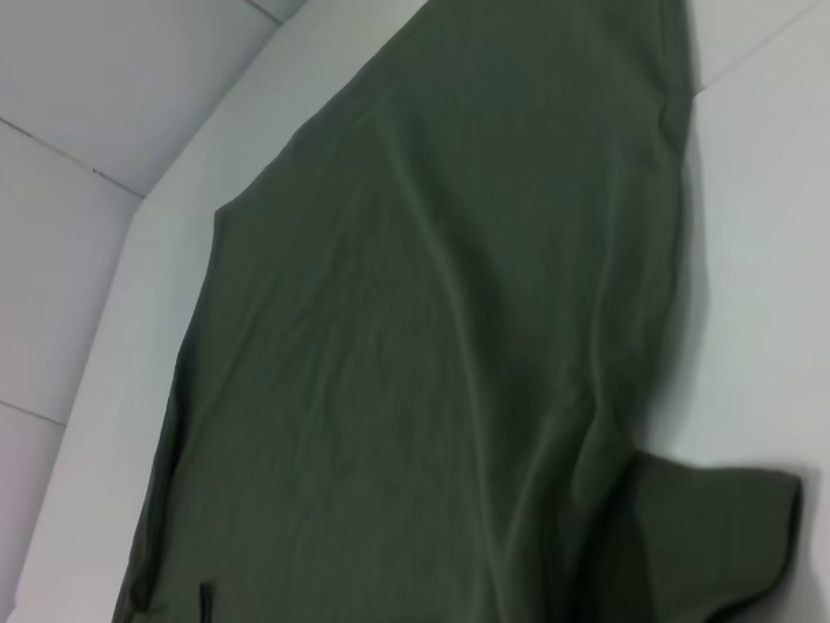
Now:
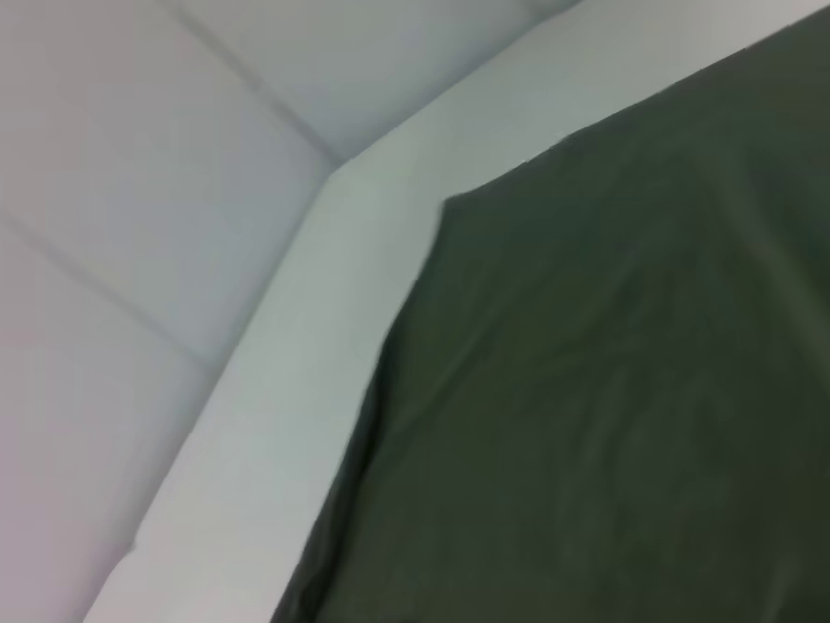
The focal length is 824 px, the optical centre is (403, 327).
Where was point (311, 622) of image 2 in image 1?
[144, 611]
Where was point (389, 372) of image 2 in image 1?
[187, 378]
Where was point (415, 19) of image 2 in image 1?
[164, 51]
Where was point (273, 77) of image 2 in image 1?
[51, 133]
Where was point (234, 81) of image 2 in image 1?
[13, 146]
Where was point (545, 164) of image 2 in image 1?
[284, 160]
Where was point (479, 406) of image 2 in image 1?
[250, 385]
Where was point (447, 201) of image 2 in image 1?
[220, 211]
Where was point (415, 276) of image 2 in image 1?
[203, 287]
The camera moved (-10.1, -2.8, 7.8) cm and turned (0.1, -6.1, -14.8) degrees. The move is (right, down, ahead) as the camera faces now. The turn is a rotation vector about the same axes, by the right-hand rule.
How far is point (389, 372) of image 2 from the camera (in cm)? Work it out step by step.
In image 1: (187, 378)
Lens distortion: small
Without the rotation = (187, 378) rotated by (-0.1, 6.1, 14.8) degrees = (272, 334)
Shift in x = 272 - 389 = -117 px
Pixels from centre = 272 - 403 = -131 px
Depth = (focal length · move right - pixels from centre · move ahead) / shift = (824 · (-10.1) - (-131) · 7.8) / (-117) = (-8322.4 - (-1021.8)) / (-117) = -7300.6 / (-117) = 62.4 cm
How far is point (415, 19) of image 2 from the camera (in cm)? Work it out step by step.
In image 1: (164, 51)
Lens distortion: small
Without the rotation = (164, 51) rotated by (-0.1, 6.1, 14.8) degrees = (332, 18)
Shift in x = 332 - 415 = -83 px
Pixels from centre = 332 - 403 = -71 px
Depth = (focal length · move right - pixels from centre · move ahead) / shift = (824 · (-10.1) - (-71) · 7.8) / (-83) = (-8322.4 - (-553.8)) / (-83) = -7768.6 / (-83) = 93.6 cm
